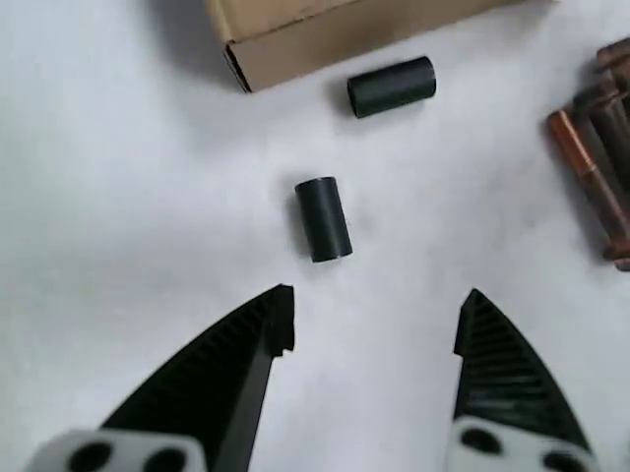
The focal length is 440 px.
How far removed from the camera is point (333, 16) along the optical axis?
166 mm

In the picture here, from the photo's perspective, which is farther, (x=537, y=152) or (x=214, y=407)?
(x=537, y=152)

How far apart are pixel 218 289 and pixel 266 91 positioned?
9.2cm

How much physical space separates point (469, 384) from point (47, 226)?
7.57 inches

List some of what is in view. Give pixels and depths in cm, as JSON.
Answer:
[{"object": "box", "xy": [340, 37], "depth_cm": 18.2}]

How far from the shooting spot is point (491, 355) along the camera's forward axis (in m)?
0.10

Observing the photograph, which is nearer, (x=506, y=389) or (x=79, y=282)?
(x=506, y=389)

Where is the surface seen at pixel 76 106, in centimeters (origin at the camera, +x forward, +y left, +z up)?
(20.3, 10.9, 5.9)

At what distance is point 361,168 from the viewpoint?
20.0 centimetres

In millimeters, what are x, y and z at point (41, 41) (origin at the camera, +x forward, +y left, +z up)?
(205, 126, 89)

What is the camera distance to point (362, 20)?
17.6 centimetres

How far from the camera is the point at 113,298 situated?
0.660ft

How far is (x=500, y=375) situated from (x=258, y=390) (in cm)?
5.3

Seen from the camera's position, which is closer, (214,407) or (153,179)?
(214,407)

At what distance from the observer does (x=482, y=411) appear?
0.08 meters

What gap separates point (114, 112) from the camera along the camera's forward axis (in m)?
0.20

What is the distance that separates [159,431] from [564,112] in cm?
19.7

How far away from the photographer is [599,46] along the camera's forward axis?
0.656 ft
